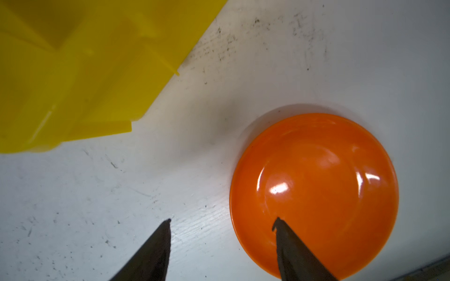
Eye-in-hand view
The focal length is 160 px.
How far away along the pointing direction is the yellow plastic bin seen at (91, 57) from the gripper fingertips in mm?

10 mm.

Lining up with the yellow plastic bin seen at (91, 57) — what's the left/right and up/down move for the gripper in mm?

52 mm left, then 86 mm up.

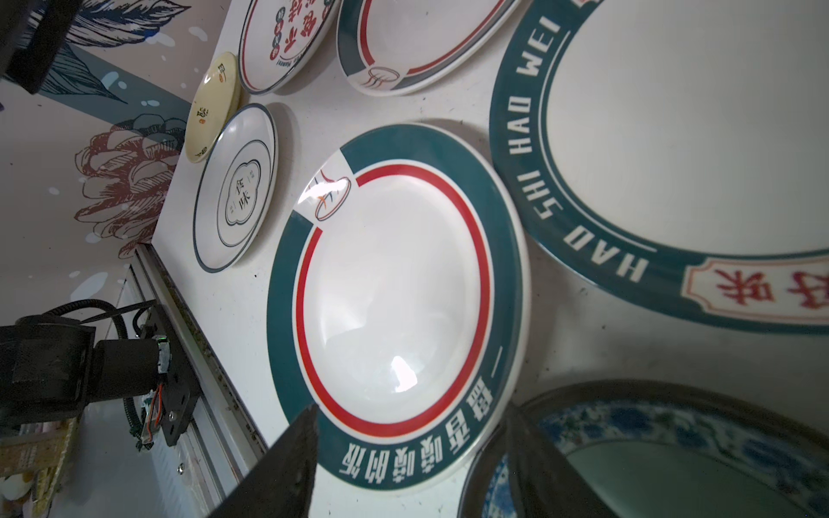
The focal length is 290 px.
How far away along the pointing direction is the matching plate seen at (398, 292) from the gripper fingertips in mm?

97 mm.

